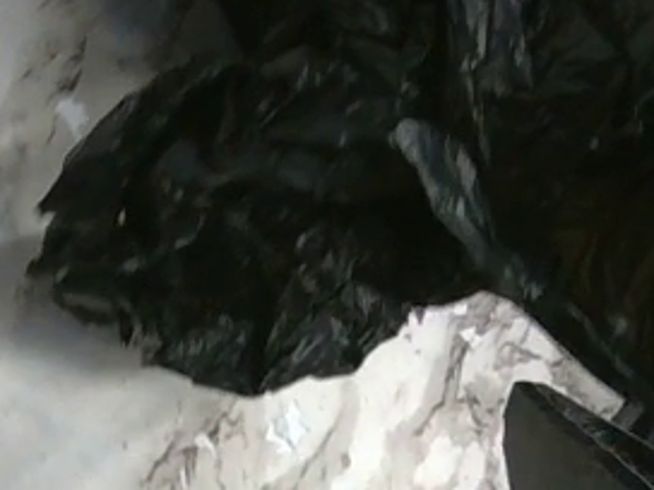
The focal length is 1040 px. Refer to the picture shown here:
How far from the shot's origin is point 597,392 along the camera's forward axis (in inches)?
15.99

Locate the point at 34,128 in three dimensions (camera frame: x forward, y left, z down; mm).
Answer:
(197, 56, -22)

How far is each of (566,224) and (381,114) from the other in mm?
33

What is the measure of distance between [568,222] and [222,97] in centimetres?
5.7

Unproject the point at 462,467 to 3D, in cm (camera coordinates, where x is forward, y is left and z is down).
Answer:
(32.1, -4.1, 6.8)

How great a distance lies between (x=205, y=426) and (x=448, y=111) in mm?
103

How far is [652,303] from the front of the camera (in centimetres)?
15.8

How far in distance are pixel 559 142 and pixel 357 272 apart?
39 millimetres

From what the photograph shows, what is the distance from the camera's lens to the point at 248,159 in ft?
0.53

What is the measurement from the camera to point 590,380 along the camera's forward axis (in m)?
0.40

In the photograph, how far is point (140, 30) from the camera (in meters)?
0.22

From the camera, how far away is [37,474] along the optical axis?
0.19 metres

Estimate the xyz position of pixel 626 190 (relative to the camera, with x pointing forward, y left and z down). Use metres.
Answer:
(0.161, -0.045, -0.008)

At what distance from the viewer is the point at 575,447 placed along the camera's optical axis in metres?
0.12

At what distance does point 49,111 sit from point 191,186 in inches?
2.02

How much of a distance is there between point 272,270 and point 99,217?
0.03 metres

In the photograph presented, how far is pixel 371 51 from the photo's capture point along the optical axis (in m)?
0.16

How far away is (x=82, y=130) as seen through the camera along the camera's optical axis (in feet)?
0.68
